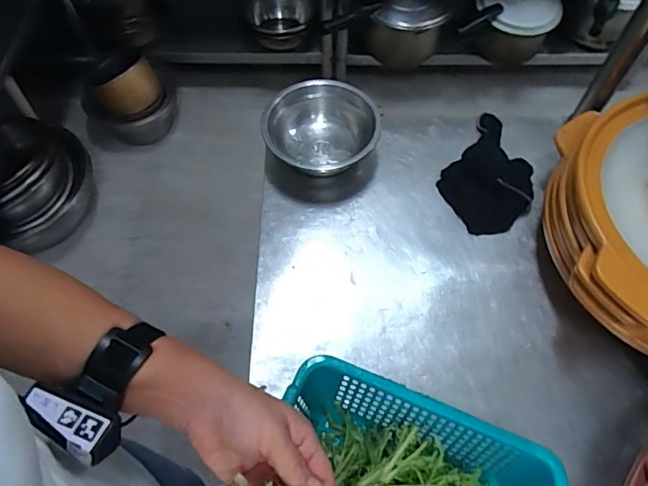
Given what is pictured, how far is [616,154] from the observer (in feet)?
2.063

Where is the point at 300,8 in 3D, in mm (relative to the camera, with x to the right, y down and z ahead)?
(-87, -852, 1805)

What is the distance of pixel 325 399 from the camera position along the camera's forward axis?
0.567m

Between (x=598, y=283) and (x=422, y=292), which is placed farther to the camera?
(x=422, y=292)

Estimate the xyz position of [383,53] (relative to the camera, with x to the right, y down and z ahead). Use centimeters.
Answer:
(21.5, -68.2, 178.7)

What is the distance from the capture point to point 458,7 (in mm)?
1632

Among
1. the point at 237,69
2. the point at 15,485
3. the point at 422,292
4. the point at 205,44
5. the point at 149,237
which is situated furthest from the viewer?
the point at 237,69

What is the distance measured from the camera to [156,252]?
1.604m

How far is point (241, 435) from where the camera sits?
35.3 centimetres

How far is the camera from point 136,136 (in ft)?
5.921

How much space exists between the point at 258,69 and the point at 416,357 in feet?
5.197

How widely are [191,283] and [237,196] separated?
1.096 ft

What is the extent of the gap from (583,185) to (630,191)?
9.8 cm

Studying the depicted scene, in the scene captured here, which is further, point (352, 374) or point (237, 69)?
point (237, 69)

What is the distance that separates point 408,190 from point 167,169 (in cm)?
127.1

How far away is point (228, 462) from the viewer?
0.378 m

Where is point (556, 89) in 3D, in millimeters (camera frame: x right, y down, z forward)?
(919, -607, 1954)

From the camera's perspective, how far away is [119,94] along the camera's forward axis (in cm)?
165.6

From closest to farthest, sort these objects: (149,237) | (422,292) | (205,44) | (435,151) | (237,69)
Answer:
(422,292) < (435,151) < (149,237) < (205,44) < (237,69)

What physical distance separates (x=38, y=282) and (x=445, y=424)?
406 mm

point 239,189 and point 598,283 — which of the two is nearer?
point 598,283

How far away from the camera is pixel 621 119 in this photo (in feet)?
2.102

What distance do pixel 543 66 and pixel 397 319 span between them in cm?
159.9
